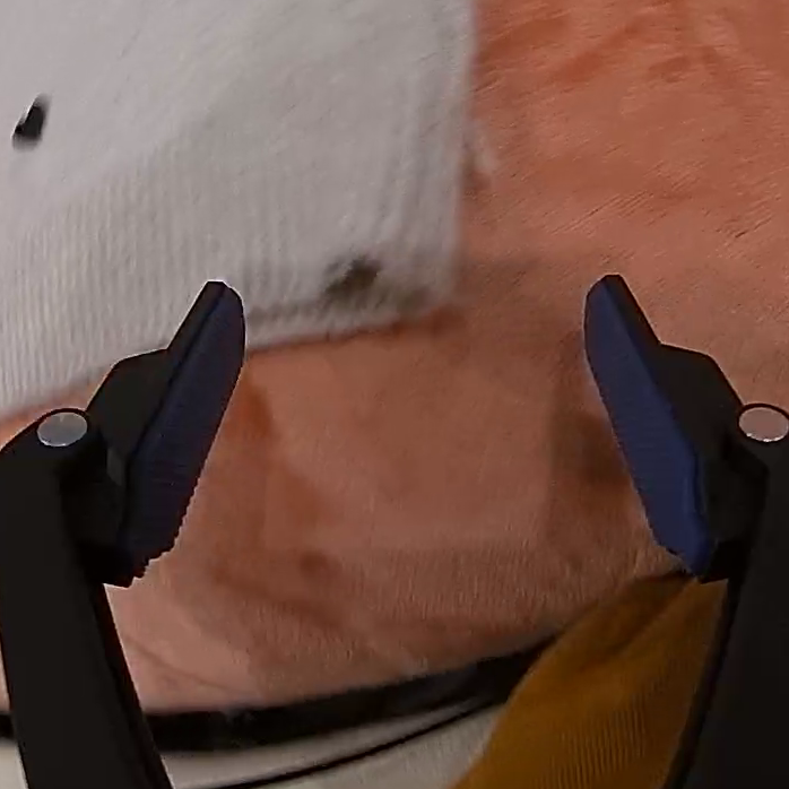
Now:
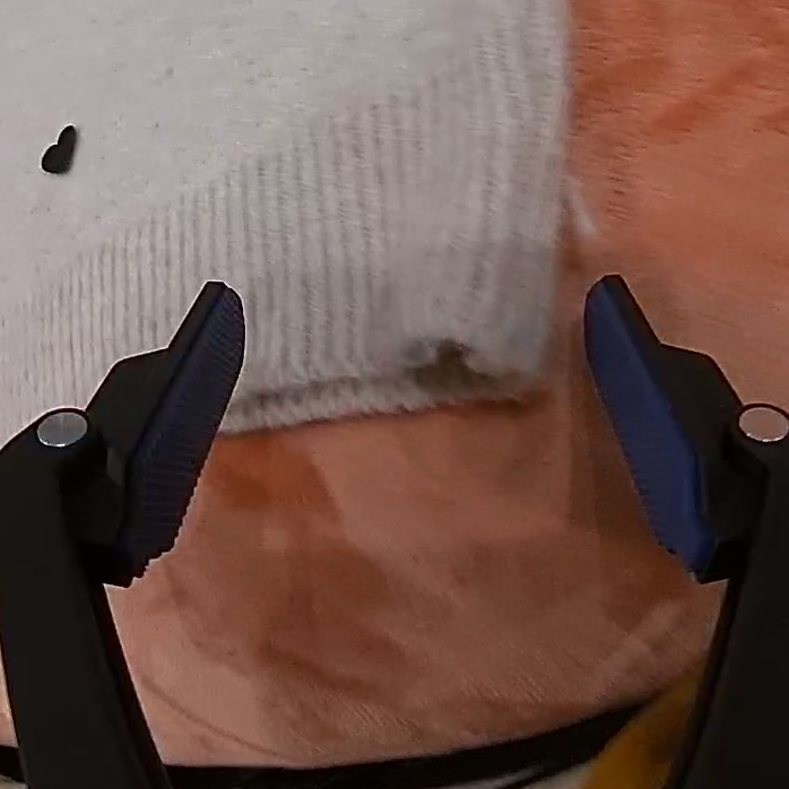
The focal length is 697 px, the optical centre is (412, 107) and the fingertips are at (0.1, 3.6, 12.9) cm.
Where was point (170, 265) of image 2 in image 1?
[128, 217]
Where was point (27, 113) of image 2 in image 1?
[0, 91]
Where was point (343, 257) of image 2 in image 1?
[277, 200]
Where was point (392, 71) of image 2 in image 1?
[324, 35]
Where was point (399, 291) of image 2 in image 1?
[325, 226]
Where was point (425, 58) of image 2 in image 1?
[352, 23]
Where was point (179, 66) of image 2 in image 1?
[138, 40]
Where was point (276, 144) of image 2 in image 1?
[223, 104]
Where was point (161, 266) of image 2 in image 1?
[120, 218]
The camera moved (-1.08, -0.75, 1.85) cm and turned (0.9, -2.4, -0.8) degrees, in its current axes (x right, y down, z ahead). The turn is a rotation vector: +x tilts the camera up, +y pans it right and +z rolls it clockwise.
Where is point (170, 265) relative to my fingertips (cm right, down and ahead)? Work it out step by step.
Match in image 1: (128, 217)
Lens distortion: significant, but it mostly cancels in the depth
Without the rotation = (128, 217) rotated by (-0.9, 2.4, 0.8) degrees = (159, 223)
Shift in y = 223 - 265 = -42 px
Pixels from centre = 223 - 107 = 116 px
Depth = (focal length * move down - pixels from centre * move ahead) / shift = (697 * (-0.75) - 116 * 1.85) / (-42) = (-522.75 - 214.6) / (-42) = -737.35 / (-42) = 17.6 cm
Right of the camera ~ -6.5 cm
Down from the camera ~ 4.2 cm
From the fingertips = (right, down, depth) - fingertips = (-6.5, 4.2, 17.6) - (0.1, 3.6, 12.9) = (-6.6, 0.6, 4.7) cm
Would closing now pinch that exact spot? no
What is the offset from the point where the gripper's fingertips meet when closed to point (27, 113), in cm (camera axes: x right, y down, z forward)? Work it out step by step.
Match in image 1: (0, 91)
Lens distortion: too large to triangulate
Estimated depth ~ 25.8 cm
Right of the camera ~ -16.0 cm
Down from the camera ~ 0.2 cm
From the fingertips = (right, down, depth) - fingertips = (-16.0, 0.2, 25.8) - (0.1, 3.6, 12.9) = (-16.1, -3.4, 12.9) cm
Would closing now pinch that exact spot? no
